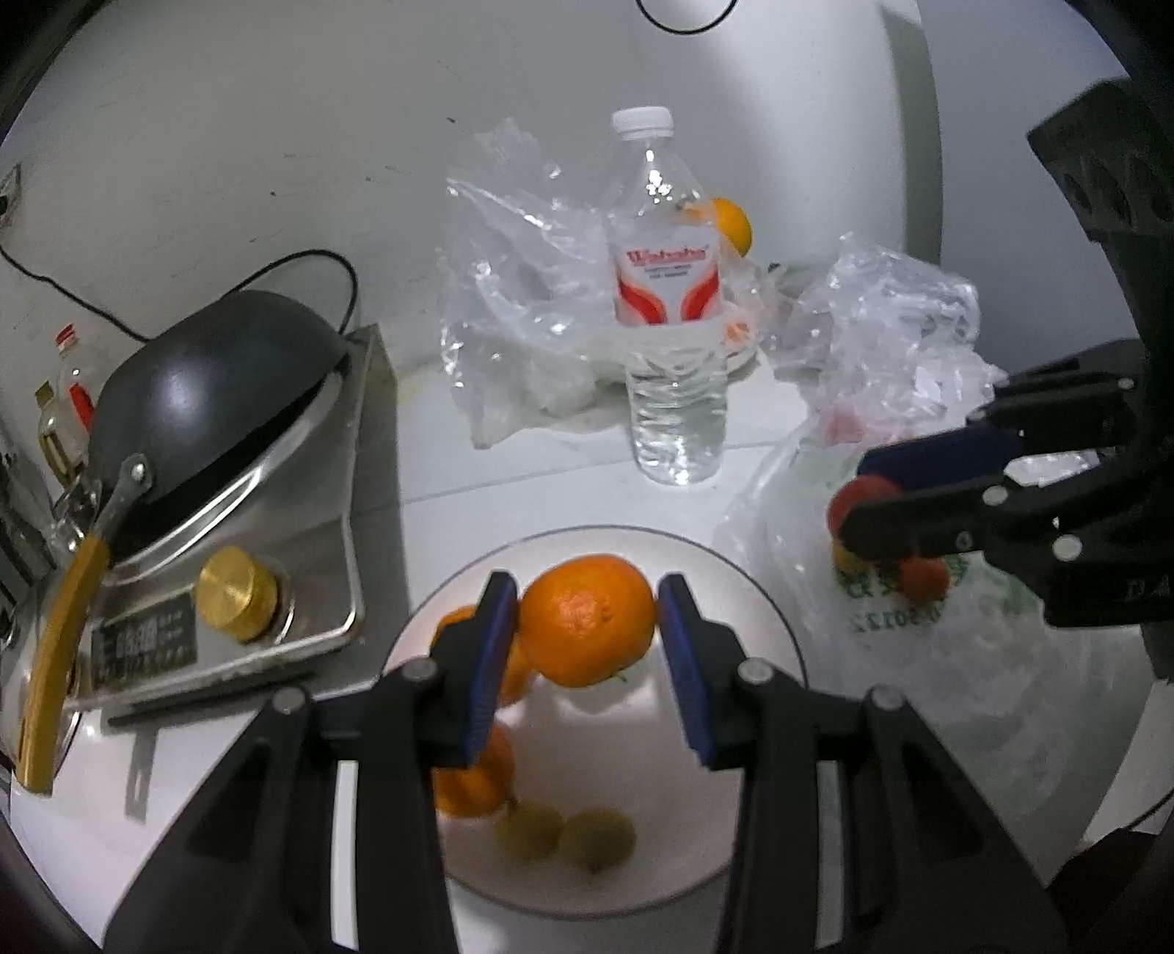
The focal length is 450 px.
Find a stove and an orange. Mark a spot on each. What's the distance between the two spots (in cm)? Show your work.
Stove: pixel (258, 508), depth ≈ 20.7 cm
Orange: pixel (588, 614), depth ≈ 10.9 cm
Offset in the image plane ≈ 18.7 cm
Depth offset = 20.7 - 10.9 = 9.8 cm
Total distance = √(offset in the image plane² + depth offset²) = √(18.7² + 9.8²) = 21.1 cm
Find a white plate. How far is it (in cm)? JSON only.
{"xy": [609, 743], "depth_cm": 16.0}
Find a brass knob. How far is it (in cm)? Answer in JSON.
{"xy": [234, 591], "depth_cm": 14.0}
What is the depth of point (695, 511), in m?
0.27
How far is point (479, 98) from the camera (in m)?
0.38
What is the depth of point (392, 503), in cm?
32.1
